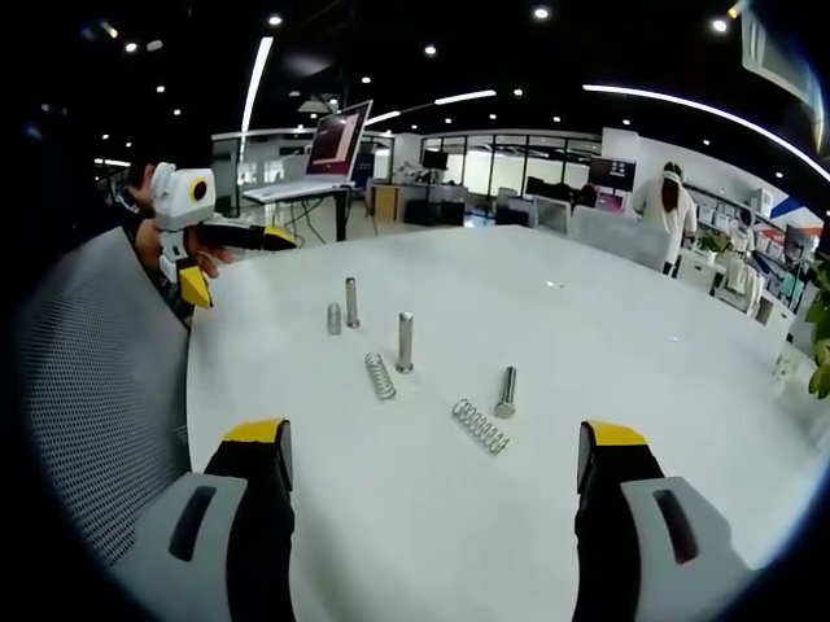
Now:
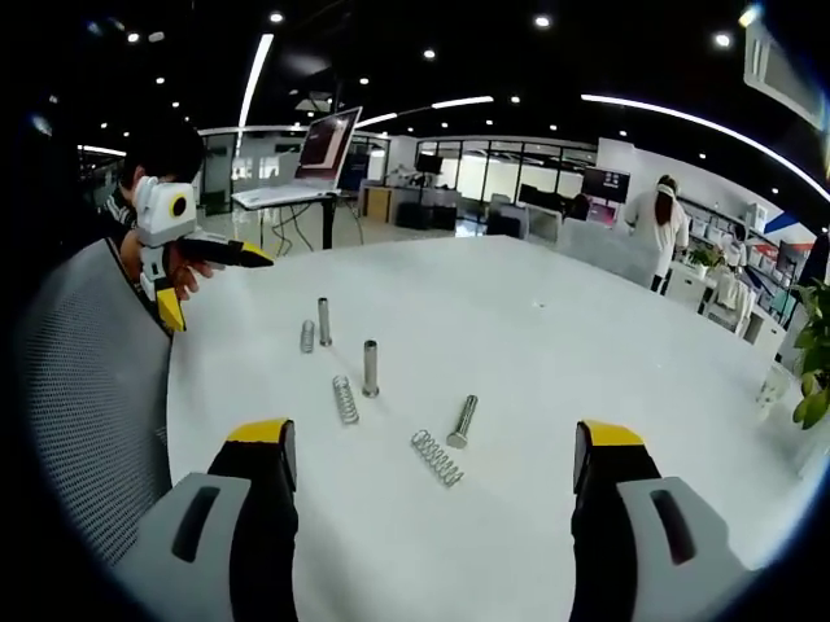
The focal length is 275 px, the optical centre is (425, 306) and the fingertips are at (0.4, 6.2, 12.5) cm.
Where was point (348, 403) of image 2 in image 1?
[383, 379]
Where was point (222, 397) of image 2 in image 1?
[247, 382]
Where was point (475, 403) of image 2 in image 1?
[514, 373]
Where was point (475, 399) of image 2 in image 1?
[514, 370]
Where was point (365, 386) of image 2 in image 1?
[398, 362]
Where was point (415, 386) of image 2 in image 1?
[450, 360]
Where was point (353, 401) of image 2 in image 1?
[388, 376]
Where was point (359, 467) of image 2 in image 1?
[400, 441]
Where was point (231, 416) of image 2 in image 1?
[257, 403]
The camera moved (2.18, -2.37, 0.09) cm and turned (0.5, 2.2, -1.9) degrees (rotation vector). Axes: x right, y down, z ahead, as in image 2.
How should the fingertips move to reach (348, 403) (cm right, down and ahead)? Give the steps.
Same point in image 1: (383, 379)
Lens distortion: too large to triangulate
Estimated depth: about 23.5 cm
Right of the camera: about -7.1 cm
Down from the camera: about 9.0 cm
Offset = (right, down, depth) - fingertips = (-7.1, 9.0, 23.5) - (0.4, 6.2, 12.5) = (-7.5, 2.8, 11.0) cm
If I closed now, would that point be between the fingertips? no
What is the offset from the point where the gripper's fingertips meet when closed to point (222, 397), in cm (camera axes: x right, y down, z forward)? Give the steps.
Same point in image 1: (247, 382)
Lens distortion: too large to triangulate
Estimated depth: about 20.7 cm
Right of the camera: about -20.2 cm
Down from the camera: about 9.1 cm
Offset = (right, down, depth) - fingertips = (-20.2, 9.1, 20.7) - (0.4, 6.2, 12.5) = (-20.6, 2.9, 8.2) cm
If I closed now, would that point be between the fingertips? no
